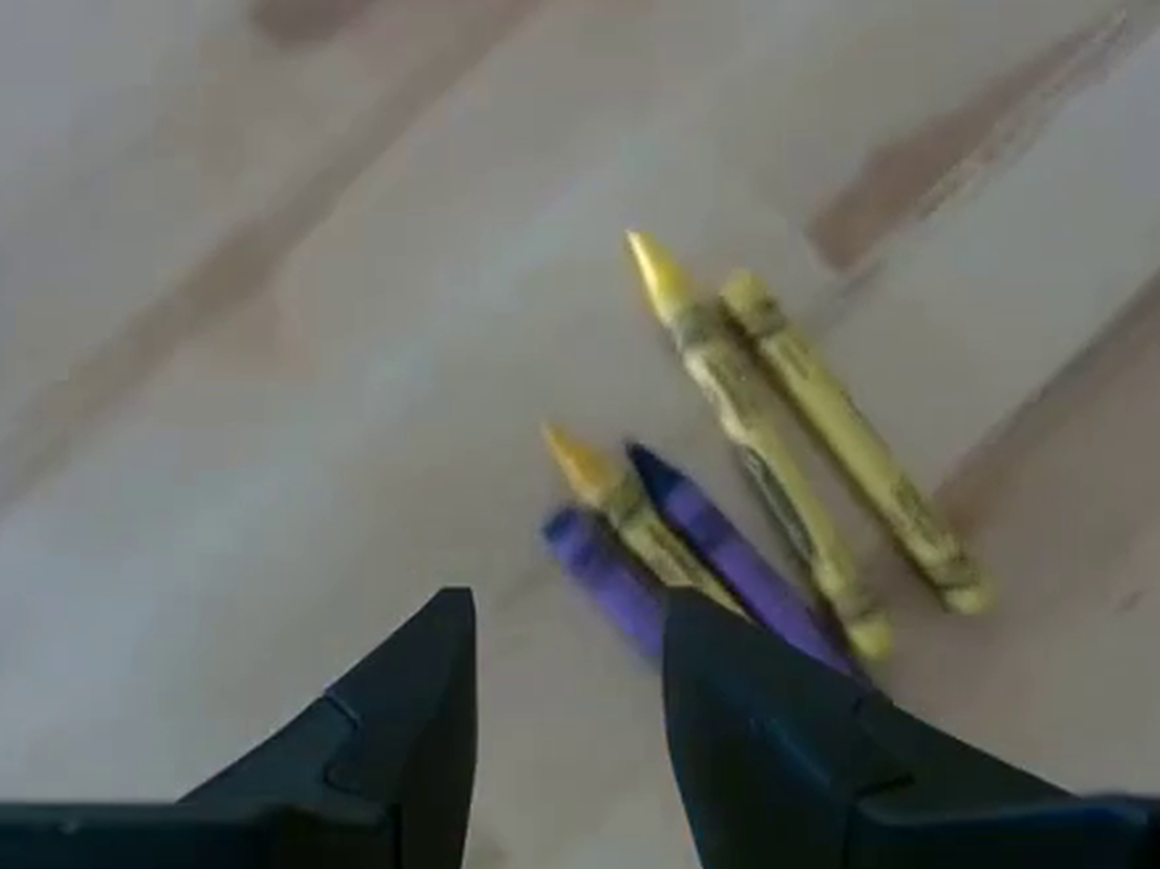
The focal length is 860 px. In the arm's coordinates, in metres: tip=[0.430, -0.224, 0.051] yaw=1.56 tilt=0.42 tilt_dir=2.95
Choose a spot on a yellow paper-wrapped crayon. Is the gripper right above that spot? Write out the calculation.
Yellow paper-wrapped crayon: pixel (606, 487)
Going straight down, the gripper lands at: (528, 599)
Offset right in the image ≈ 0.015 m
Offset up in the image ≈ 0.021 m
Image right, in the arm's axes = (cos(yaw), sin(yaw)) = (cos(1.56), sin(1.56)) = (0.011, 1.000)
Image up, in the arm's axes = (-sin(yaw), cos(yaw)) = (-1.000, 0.011)
Move = offset right * image right + offset up * image up = 0.015 * (0.011, 1.000) + 0.021 * (-1.000, 0.011) = (-0.021, 0.015) m
Target = tip + move = (0.430, -0.224) + (-0.021, 0.015) = (0.409, -0.209) m
Length of the move = sqrt((-0.021)^2 + 0.015^2) = 0.026 m
Lined up (within 0.02 m)? 0.026 >= 0.02, so no
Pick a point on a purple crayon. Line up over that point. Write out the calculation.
Purple crayon: pixel (764, 592)
Going straight down, the gripper lands at: (528, 599)
Offset right in the image ≈ 0.045 m
Offset up in the image ≈ 0.001 m
Image right, in the arm's axes = (cos(yaw), sin(yaw)) = (cos(1.56), sin(1.56)) = (0.011, 1.000)
Image up, in the arm's axes = (-sin(yaw), cos(yaw)) = (-1.000, 0.011)
Move = offset right * image right + offset up * image up = 0.045 * (0.011, 1.000) + 0.001 * (-1.000, 0.011) = (-0.001, 0.045) m
Target = tip + move = (0.430, -0.224) + (-0.001, 0.045) = (0.429, -0.179) m
Length of the move = sqrt((-0.001)^2 + 0.045^2) = 0.045 m
Lined up to begin with (within 0.02 m)? 0.045 >= 0.02, so no
